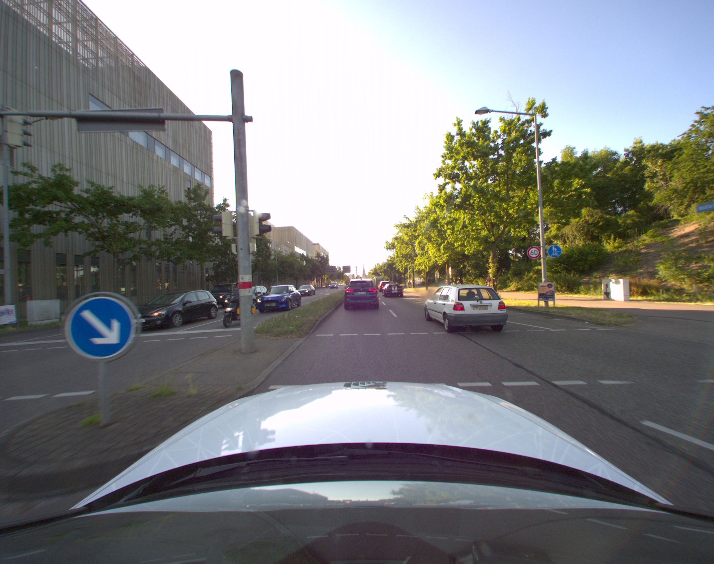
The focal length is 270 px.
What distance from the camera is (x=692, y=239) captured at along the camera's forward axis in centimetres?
1695

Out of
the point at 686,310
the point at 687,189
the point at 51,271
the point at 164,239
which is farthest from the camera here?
the point at 164,239

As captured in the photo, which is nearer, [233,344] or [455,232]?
[233,344]

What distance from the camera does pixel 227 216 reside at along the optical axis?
19.5 feet

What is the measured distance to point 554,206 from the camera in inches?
554

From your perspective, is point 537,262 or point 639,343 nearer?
point 639,343

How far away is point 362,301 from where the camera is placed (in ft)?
45.8

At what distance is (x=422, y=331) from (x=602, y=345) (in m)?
4.15

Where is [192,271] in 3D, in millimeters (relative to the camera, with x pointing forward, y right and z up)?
(37288, -23663, 1191)

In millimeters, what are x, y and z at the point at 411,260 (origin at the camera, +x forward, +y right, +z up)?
(46683, 8587, 3386)

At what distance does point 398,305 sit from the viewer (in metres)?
16.9

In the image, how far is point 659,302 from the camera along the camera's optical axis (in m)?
12.0

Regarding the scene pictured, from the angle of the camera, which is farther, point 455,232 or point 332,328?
point 455,232

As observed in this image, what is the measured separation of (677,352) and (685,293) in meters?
12.7

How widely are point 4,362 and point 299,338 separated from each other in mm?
7025

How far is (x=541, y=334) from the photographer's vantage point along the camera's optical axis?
733 centimetres

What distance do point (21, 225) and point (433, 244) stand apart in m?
29.4

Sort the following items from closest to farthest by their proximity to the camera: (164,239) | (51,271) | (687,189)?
1. (687,189)
2. (51,271)
3. (164,239)

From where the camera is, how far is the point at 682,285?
1432cm

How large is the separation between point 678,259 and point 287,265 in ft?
175

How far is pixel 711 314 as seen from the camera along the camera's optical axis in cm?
888

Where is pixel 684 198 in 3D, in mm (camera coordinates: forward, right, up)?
(16011, 19303, 4820)

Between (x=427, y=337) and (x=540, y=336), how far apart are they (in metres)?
2.93
